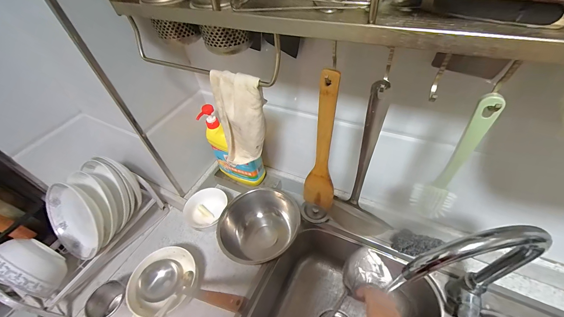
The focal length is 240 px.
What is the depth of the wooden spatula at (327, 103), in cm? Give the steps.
Endpoints: (324, 69), (317, 206)
Physical span ≈ 23.2 cm
Span in pixels = sqrt((324 - 317)^2 + (206 - 69)^2) = 137 px
Depth = focal length * physical span / span in pixels = 240 * 23.2 / 137 = 40.6 cm
